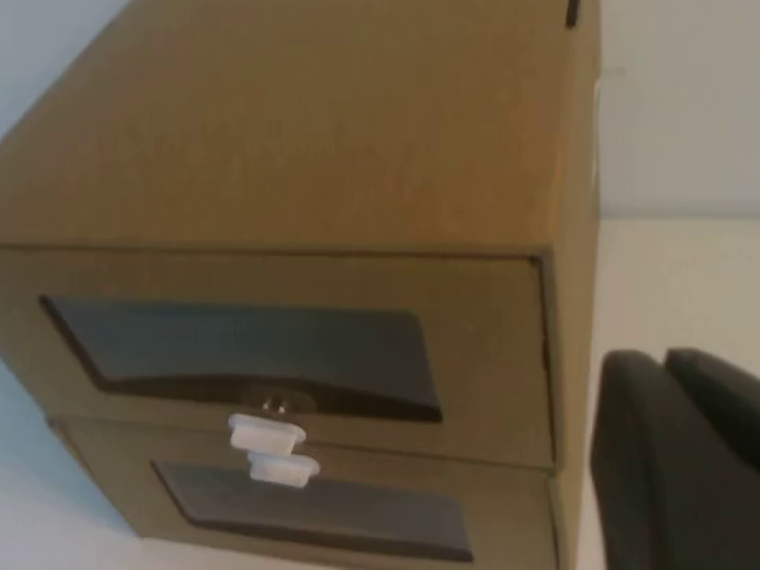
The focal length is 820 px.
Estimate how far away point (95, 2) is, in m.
0.65
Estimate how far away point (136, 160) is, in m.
0.37
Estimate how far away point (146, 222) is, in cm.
33.2
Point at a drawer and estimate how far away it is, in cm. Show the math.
Location: (392, 511)
Edge pixels: (94, 478), (552, 530)
Span in the image = √((552 − 94)² + (530 − 478)²) = 461 px
Actual span ≈ 26.5 cm
Distance from the camera = focal length × actual span ÷ span in the image = 820 × 26.5 ÷ 461 = 47.1 cm
